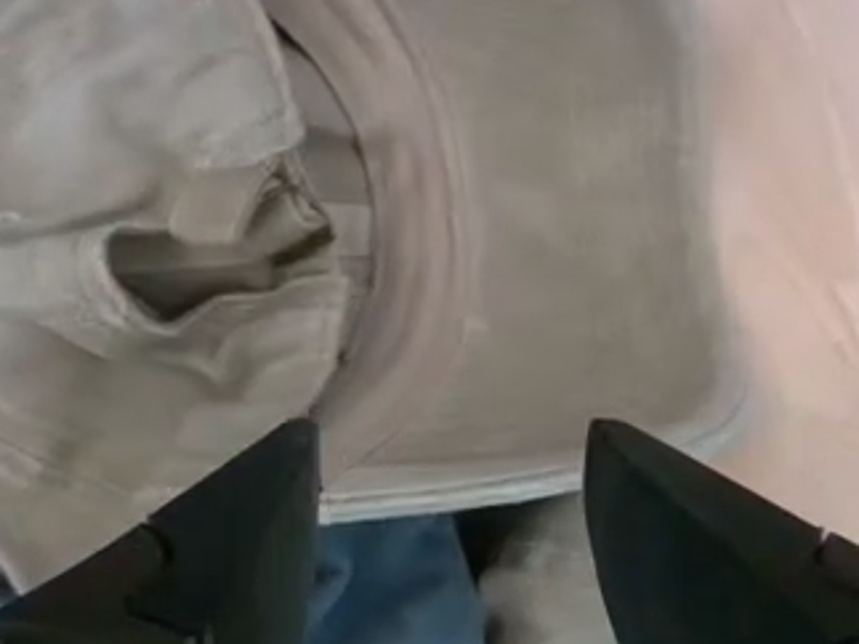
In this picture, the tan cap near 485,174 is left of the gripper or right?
Right
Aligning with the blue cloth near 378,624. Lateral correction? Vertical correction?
Left 0.5cm, then down 10.3cm
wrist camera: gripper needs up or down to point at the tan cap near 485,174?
Up
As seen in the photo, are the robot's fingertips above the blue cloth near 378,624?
Yes
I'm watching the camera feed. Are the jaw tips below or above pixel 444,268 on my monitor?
Below
